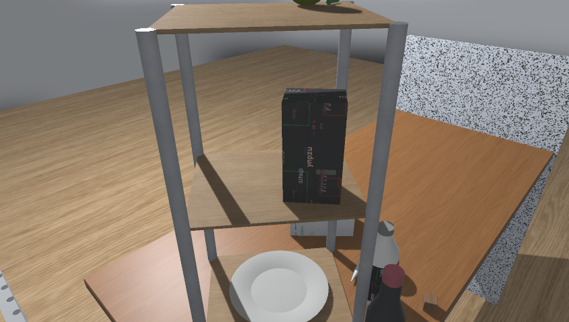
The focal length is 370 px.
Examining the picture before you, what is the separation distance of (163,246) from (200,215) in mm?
412

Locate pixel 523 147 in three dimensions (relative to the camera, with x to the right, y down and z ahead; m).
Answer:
(0.885, -0.049, 1.365)

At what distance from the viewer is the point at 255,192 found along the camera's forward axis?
2.028 ft

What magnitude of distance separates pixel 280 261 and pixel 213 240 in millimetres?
163

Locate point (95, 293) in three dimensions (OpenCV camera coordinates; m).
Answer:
(-0.406, 0.285, 0.791)

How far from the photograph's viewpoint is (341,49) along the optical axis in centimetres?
66.2

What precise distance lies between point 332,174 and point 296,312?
0.330 metres

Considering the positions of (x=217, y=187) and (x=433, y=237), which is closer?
(x=217, y=187)

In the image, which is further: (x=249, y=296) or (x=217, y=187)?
(x=249, y=296)

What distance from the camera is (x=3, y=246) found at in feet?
6.893

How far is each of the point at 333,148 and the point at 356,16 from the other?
181 mm

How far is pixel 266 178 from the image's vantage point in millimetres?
659

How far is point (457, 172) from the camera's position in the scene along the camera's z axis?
3.996 ft

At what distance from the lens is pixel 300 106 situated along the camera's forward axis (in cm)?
51.2

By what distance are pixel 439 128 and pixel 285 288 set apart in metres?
1.058

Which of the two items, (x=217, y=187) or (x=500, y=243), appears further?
(x=500, y=243)

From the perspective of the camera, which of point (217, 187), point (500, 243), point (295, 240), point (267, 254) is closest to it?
point (217, 187)

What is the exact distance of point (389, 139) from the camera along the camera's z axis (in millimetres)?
491

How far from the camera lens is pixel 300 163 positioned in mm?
556

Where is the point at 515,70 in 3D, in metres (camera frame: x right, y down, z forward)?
(0.833, -0.325, 1.325)

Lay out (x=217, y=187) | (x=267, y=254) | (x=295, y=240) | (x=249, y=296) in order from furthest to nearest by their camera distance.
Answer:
(x=295, y=240), (x=267, y=254), (x=249, y=296), (x=217, y=187)

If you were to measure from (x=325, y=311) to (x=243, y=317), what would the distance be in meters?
0.165

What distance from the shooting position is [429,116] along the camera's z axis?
161.4 cm
